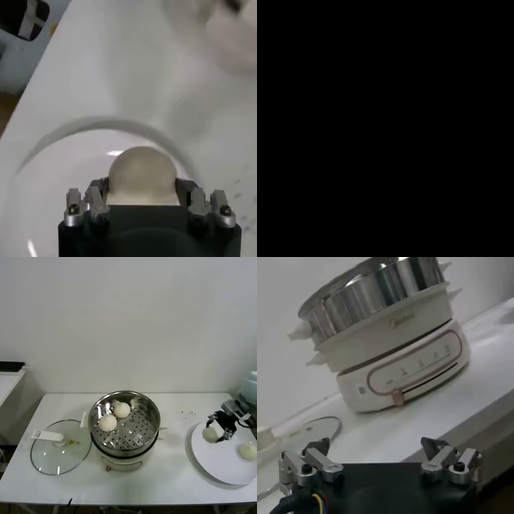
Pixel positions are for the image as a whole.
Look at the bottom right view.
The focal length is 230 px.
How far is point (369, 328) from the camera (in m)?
0.36
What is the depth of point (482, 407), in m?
0.26
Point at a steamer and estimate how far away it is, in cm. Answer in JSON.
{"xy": [375, 288], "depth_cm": 34.4}
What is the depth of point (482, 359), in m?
0.41
